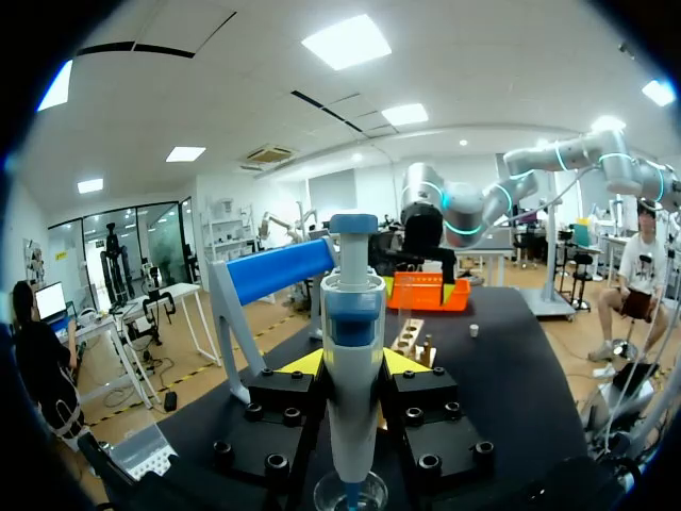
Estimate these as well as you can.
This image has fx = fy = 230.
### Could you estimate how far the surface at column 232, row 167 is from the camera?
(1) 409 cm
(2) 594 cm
1

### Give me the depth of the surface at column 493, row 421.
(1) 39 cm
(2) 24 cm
2

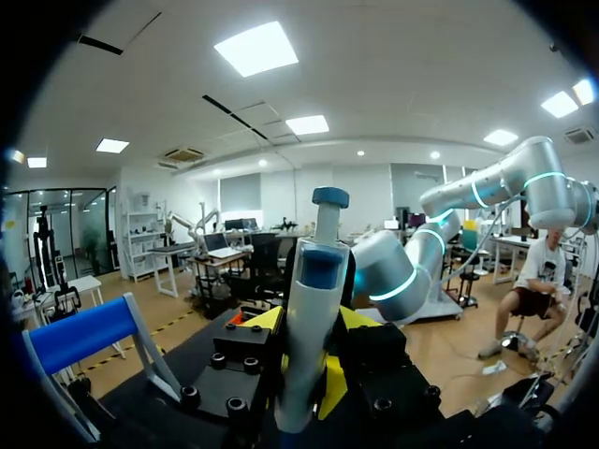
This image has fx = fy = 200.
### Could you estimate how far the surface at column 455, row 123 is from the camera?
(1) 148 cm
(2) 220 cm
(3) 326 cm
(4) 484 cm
2

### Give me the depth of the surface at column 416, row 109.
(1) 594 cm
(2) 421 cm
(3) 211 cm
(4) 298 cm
3

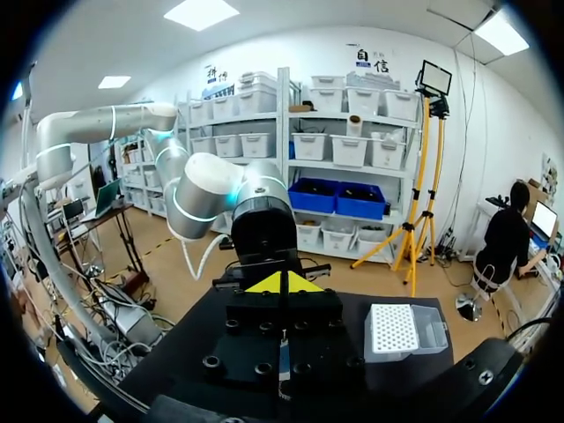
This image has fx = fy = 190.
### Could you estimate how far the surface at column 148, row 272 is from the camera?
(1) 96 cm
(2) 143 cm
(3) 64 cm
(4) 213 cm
2

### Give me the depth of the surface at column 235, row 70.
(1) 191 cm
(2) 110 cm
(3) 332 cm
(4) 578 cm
1

